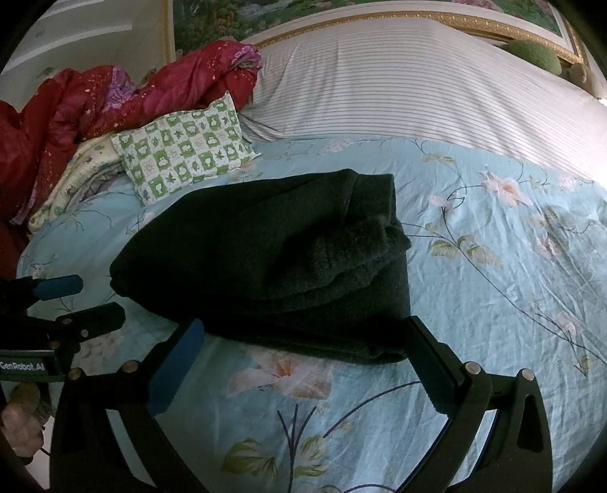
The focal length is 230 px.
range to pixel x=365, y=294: 12.8cm
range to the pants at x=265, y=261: 13.7cm
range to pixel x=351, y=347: 12.1cm
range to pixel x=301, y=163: 46.7cm
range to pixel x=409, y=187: 32.5cm
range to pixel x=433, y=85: 36.5cm
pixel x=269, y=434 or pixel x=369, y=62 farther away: pixel x=369, y=62
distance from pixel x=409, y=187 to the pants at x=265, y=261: 28.6cm
